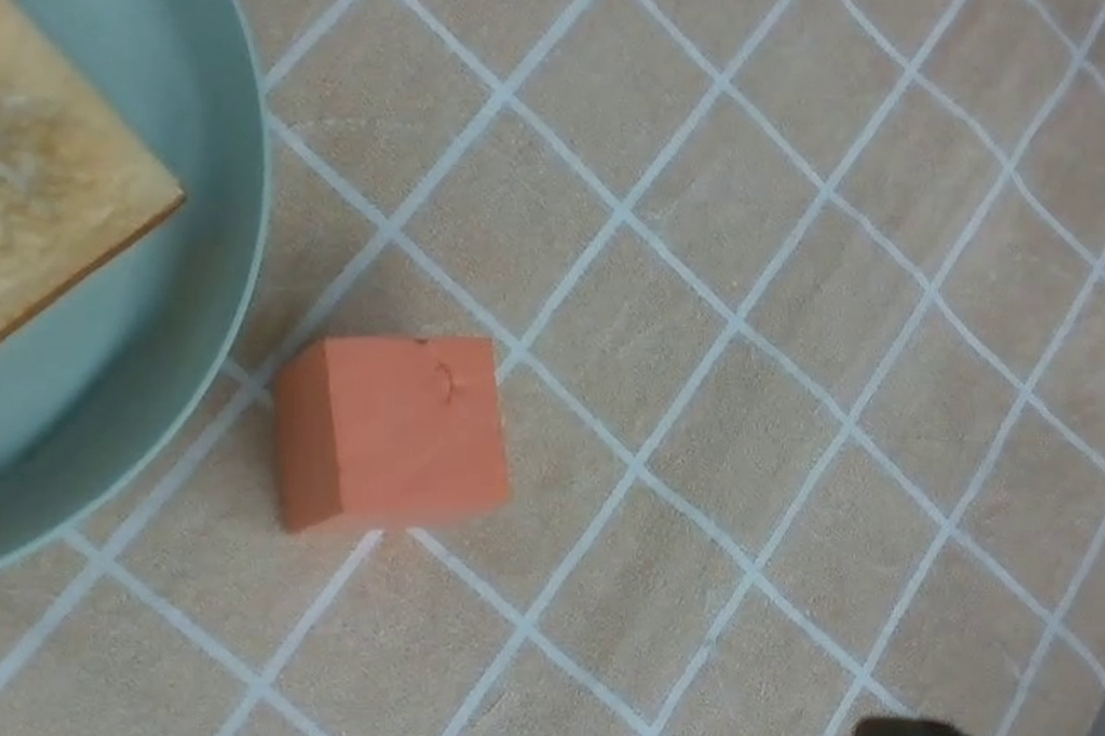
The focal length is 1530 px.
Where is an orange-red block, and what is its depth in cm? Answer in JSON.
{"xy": [390, 432], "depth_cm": 29.7}
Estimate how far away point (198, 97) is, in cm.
31.9
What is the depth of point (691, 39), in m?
0.387
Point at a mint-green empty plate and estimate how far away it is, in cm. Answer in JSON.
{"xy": [218, 194], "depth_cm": 31.6}
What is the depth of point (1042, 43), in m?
0.440
